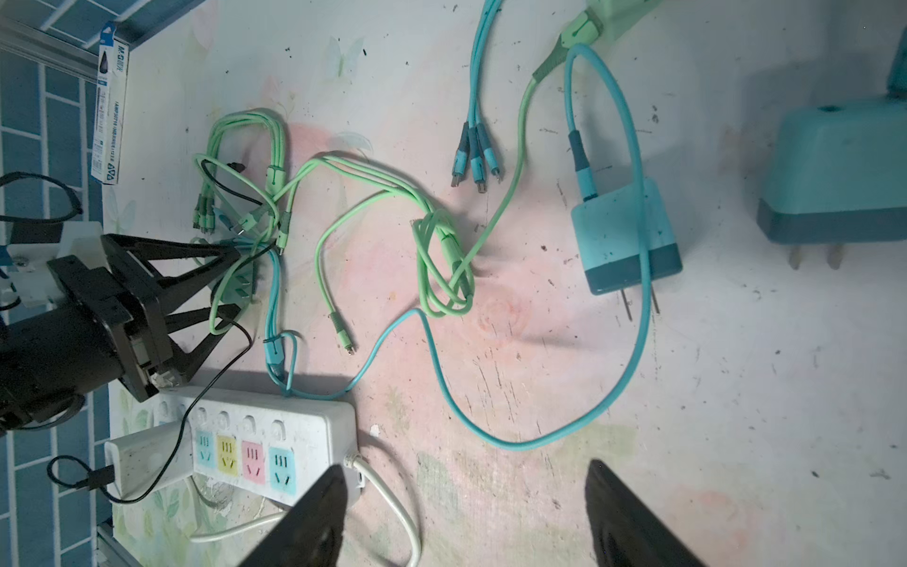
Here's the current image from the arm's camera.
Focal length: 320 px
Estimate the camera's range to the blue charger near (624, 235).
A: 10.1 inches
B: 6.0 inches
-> B
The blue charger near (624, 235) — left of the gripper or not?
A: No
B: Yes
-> A
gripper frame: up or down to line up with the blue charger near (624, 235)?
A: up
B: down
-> A
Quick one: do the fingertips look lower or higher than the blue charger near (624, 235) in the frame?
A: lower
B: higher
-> A
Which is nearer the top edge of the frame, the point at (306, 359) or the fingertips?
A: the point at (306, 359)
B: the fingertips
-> A
